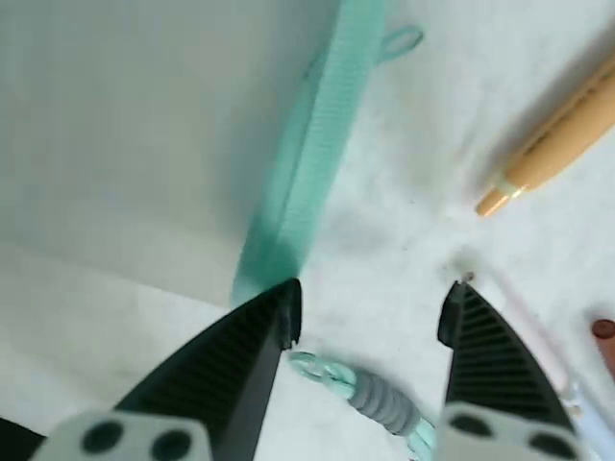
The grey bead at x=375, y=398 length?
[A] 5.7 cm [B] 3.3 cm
[B]

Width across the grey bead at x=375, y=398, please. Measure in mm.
17 mm

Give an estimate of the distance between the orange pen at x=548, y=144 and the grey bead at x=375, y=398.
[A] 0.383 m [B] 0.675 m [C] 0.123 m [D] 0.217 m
[C]

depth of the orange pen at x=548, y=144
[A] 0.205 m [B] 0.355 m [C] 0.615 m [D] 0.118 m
[D]

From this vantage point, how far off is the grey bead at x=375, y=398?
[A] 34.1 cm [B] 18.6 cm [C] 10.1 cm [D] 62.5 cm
[B]

